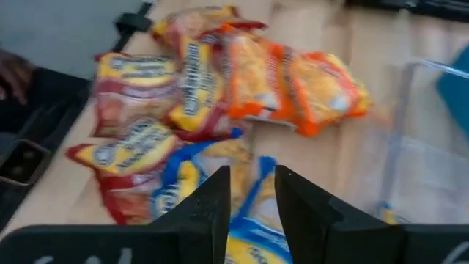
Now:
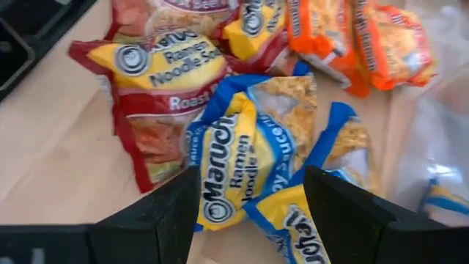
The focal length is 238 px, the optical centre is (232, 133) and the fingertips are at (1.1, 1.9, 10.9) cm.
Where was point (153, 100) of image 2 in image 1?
[123, 179]
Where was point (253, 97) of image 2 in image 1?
[197, 161]
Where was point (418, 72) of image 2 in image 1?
[349, 109]
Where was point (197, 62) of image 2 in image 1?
[152, 146]
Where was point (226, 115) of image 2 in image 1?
[176, 181]
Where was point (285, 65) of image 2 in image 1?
[227, 127]
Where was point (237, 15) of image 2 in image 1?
[179, 101]
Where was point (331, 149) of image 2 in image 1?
[255, 198]
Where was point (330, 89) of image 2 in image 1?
[280, 133]
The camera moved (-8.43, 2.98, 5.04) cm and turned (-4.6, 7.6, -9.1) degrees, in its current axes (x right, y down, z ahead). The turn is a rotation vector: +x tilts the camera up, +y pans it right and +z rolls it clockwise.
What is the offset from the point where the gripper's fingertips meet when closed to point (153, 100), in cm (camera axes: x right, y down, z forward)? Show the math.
In image 1: (123, 179)
Lens distortion: small
Without the rotation = (123, 179) rotated by (4.6, -7.6, 9.1) degrees = (79, 141)
Shift in x = 79 - 153 = -74 px
Pixels from centre = 79 - 232 = -153 px
Depth = (focal length * move right - pixels from centre * move ahead) / shift = (238 * (-8.43) - (-153) * 5.04) / (-74) = (-2006.34 - (-771.12)) / (-74) = -1235.22 / (-74) = 16.7 cm
Right of the camera = (x - centre x) * depth / focal length = (153 - 232) * 16.7 / 238 = -5.5 cm
Down from the camera = (y - centre y) * depth / focal length = (100 - 133) * 16.7 / 238 = -2.3 cm
Offset = (right, down, depth) - fingertips = (-5.5, -2.3, 16.7) - (1.1, 1.9, 10.9) = (-6.6, -4.2, 5.8) cm
Would closing now pinch that exact spot? no
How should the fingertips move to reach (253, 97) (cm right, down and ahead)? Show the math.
In image 1: (197, 161)
Lens distortion: small
Without the rotation = (197, 161) rotated by (4.6, -7.6, 9.1) degrees = (162, 134)
Shift in x = 162 - 253 = -91 px
Pixels from centre = 162 - 232 = -70 px
Depth = (focal length * move right - pixels from centre * move ahead) / shift = (238 * (-8.43) - (-70) * 5.04) / (-91) = (-2006.34 - (-352.8)) / (-91) = -1653.54 / (-91) = 18.2 cm
Right of the camera = (x - centre x) * depth / focal length = (253 - 232) * 18.2 / 238 = 1.6 cm
Down from the camera = (y - centre y) * depth / focal length = (97 - 133) * 18.2 / 238 = -2.8 cm
Offset = (right, down, depth) - fingertips = (1.6, -2.8, 18.2) - (1.1, 1.9, 10.9) = (0.5, -4.7, 7.3) cm
Would closing now pinch that exact spot? no
